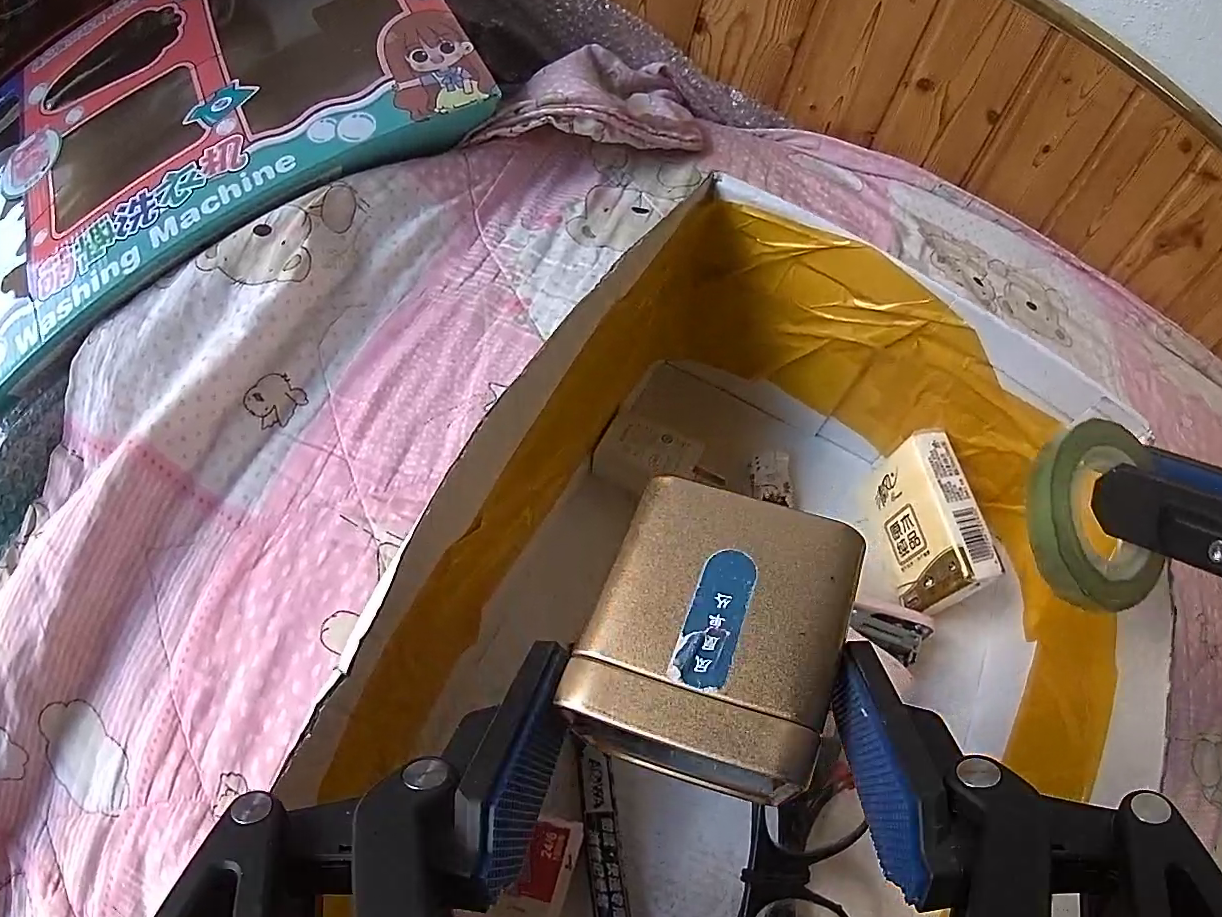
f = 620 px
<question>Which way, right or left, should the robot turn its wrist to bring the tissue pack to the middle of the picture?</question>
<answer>right</answer>
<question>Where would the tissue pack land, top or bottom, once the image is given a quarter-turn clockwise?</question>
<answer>bottom</answer>
